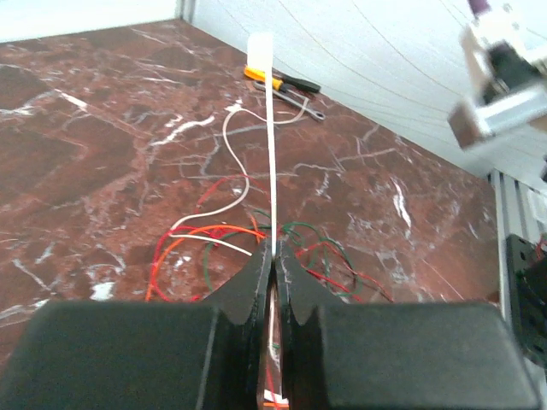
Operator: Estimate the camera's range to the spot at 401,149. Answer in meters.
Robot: 0.563
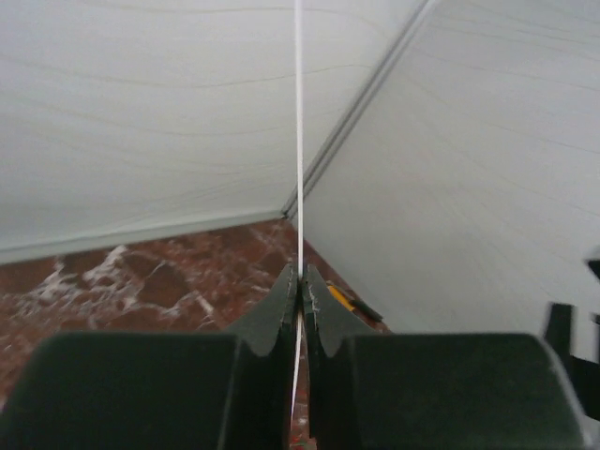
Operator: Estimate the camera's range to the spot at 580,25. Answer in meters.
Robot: 0.608
